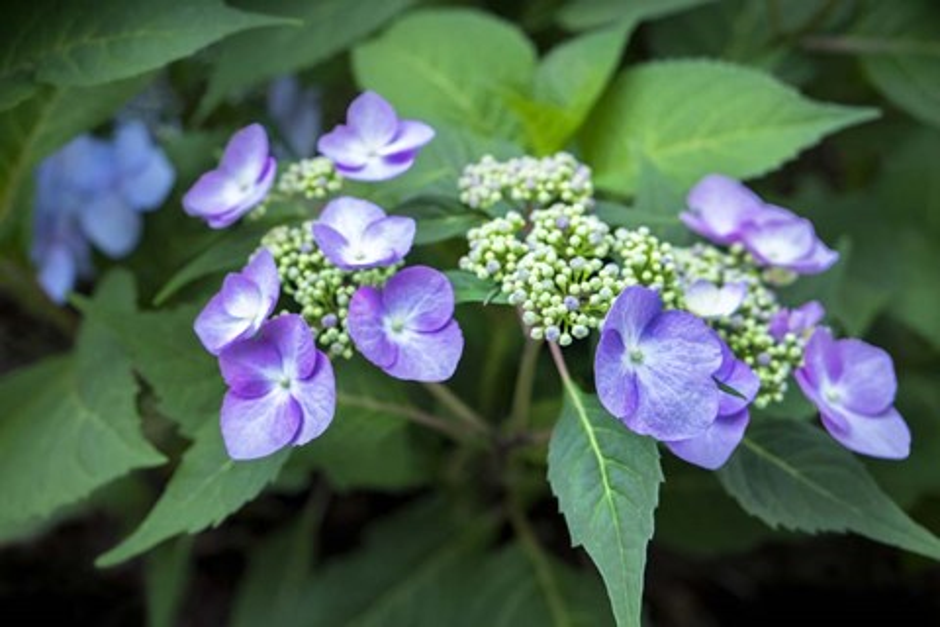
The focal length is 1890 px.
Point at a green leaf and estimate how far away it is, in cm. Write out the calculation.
Pixel: (704, 124)
Edge pixels: (584, 134), (874, 112)
Apparent size = sqrt((874 - 584)^2 + (134 - 112)^2) = 291 px
True size ≈ 9.7 cm
Depth = focal length * true size / apparent size = 1890 * 9.7 / 291 = 63.0 cm
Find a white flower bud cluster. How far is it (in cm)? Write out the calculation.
Pixel: (747, 316)
Edge pixels: (704, 243), (786, 390)
Apparent size = sqrt((786 - 704)^2 + (390 - 243)^2) = 168 px
True size ≈ 4.6 cm
Depth = focal length * true size / apparent size = 1890 * 4.6 / 168 = 51.8 cm
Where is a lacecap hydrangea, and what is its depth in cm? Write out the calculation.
Pixel: (318, 283)
Edge pixels: (282, 447), (357, 98)
Apparent size = sqrt((357 - 282)^2 + (447 - 98)^2) = 357 px
True size ≈ 9.4 cm
Depth = focal length * true size / apparent size = 1890 * 9.4 / 357 = 49.8 cm
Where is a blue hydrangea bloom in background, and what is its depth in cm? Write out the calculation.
Pixel: (94, 202)
Edge pixels: (40, 283), (147, 132)
Apparent size = sqrt((147 - 40)^2 + (283 - 132)^2) = 185 px
True size ≈ 6.8 cm
Depth = focal length * true size / apparent size = 1890 * 6.8 / 185 = 69.5 cm
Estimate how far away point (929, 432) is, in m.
0.701
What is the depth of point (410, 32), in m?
0.666
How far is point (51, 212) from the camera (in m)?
0.698
